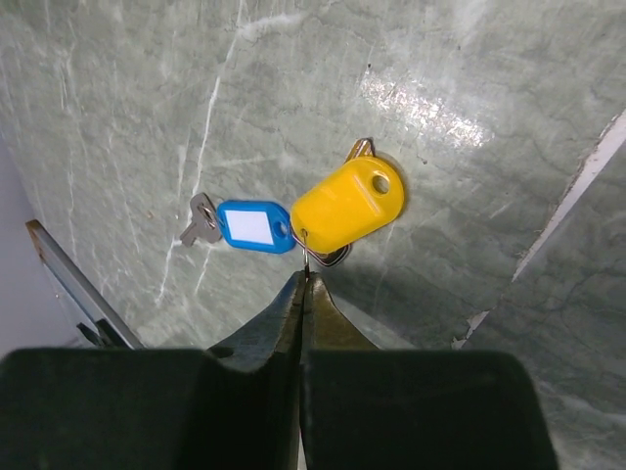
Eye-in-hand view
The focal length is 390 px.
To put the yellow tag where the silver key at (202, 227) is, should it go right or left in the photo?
left
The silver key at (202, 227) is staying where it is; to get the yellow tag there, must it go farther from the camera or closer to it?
farther
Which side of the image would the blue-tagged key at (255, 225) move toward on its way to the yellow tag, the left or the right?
right
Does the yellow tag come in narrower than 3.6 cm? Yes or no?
Yes
